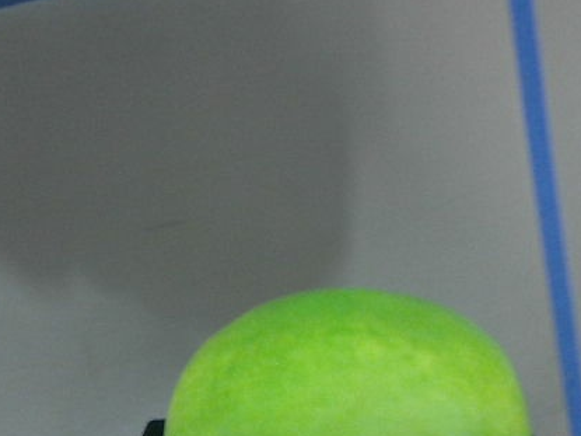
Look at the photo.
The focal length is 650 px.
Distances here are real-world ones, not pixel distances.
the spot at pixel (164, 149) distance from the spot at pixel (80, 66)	3.7 centimetres
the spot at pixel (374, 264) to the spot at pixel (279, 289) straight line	3.7 centimetres
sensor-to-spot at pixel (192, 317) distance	23.0 centimetres
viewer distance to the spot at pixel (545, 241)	26.2 centimetres
